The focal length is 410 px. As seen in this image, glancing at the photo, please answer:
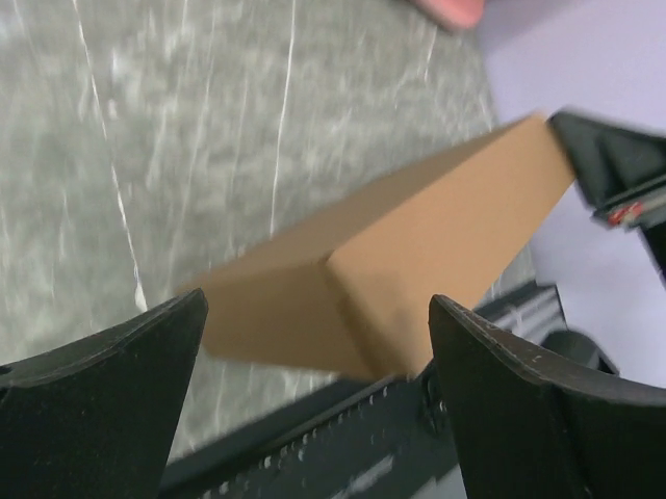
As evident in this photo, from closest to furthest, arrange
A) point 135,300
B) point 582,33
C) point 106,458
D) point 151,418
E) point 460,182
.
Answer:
point 106,458, point 151,418, point 460,182, point 135,300, point 582,33

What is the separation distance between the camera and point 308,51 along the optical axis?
1.397 feet

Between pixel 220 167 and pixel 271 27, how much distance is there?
0.166 metres

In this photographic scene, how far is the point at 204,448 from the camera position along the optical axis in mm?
298

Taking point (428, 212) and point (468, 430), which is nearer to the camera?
point (468, 430)

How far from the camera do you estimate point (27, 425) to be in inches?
2.50

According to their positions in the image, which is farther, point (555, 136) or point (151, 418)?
point (555, 136)

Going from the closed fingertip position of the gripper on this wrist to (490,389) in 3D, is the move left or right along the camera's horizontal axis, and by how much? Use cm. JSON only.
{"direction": "right", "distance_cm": 4.1}

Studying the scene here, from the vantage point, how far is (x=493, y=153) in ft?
0.840

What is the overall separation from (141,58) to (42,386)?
317 mm

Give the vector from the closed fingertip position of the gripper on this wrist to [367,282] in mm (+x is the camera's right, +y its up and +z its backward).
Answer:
(21, 5, -19)

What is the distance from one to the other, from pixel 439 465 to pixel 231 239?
0.335 m

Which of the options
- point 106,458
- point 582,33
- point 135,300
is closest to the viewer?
point 106,458

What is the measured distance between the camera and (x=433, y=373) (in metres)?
0.457

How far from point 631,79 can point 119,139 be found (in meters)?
0.657

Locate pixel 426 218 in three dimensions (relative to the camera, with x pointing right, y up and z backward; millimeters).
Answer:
(47, 16, -201)

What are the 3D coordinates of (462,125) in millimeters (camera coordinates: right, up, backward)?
(193, 187, -597)

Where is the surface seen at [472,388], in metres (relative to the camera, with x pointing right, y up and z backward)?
(0.035, -0.034, -0.101)

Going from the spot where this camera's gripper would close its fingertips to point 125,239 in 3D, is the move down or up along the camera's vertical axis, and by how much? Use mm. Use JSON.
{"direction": "up", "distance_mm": 26}

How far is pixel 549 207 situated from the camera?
27.4 centimetres

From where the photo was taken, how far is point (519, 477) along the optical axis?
0.253 feet

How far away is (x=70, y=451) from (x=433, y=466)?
17.41 inches

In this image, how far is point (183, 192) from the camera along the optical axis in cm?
31.8

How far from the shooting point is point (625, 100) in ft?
1.885

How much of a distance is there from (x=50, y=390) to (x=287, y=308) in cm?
13.2

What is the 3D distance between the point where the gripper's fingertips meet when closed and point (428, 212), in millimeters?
85

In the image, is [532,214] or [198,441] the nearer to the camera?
[532,214]
